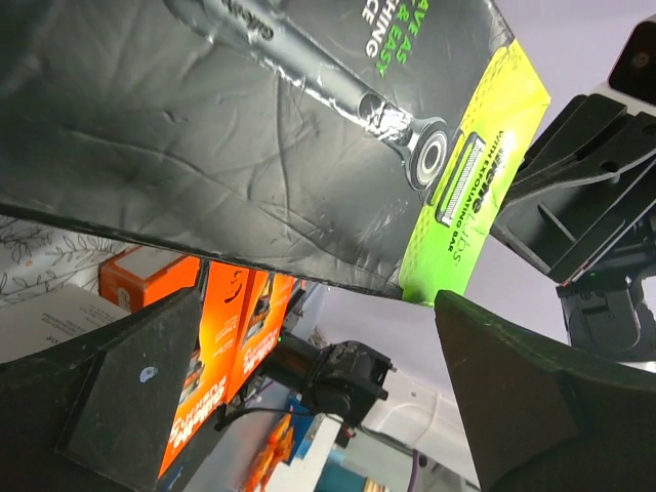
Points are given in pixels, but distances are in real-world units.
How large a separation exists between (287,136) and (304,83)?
0.012m

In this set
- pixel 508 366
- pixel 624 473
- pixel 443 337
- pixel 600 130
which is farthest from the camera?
pixel 600 130

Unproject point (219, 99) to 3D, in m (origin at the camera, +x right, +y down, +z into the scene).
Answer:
(-0.020, -0.030, 0.081)

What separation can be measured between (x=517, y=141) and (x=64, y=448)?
168 mm

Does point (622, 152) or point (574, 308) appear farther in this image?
point (574, 308)

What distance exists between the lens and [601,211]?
0.223m

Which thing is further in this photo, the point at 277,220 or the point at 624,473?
the point at 277,220

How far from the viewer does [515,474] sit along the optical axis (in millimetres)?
89

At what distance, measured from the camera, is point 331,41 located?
0.091 metres

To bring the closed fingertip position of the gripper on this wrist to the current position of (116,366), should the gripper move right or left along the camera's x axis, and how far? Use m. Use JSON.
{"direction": "left", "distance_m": 0.044}

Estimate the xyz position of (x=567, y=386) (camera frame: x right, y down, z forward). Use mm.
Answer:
(44, 24, 70)

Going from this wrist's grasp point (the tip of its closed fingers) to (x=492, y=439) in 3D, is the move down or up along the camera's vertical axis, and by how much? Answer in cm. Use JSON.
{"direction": "down", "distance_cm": 3.0}

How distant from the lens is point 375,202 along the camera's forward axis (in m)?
0.122

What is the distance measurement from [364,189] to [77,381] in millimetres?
83

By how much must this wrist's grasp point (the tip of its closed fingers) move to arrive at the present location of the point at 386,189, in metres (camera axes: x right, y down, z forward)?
(0.022, -0.036, -0.027)

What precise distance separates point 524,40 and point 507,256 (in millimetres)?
309

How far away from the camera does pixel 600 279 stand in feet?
0.992

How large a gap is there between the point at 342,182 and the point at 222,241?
0.120 feet

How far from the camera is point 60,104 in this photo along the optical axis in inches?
2.56

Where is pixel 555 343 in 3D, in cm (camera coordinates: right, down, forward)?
(5.5, 2.2, 9.3)

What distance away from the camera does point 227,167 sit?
0.288 feet

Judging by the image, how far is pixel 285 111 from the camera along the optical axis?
0.091 metres

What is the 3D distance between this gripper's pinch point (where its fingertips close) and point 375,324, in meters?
0.680

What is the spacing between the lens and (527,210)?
198 mm

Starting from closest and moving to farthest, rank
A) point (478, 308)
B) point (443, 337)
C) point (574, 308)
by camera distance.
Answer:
point (478, 308) < point (443, 337) < point (574, 308)

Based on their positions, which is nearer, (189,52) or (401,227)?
(189,52)

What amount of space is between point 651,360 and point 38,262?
39.7cm
